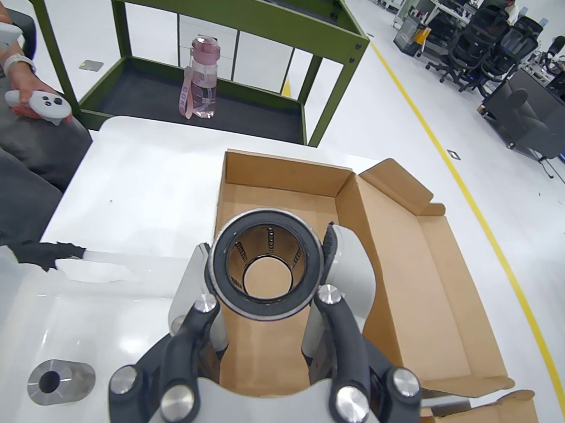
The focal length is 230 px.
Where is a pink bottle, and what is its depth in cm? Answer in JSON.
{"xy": [197, 98], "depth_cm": 71.9}
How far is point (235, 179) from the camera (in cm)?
38.8
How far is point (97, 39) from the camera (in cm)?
156.3
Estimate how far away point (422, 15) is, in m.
3.163
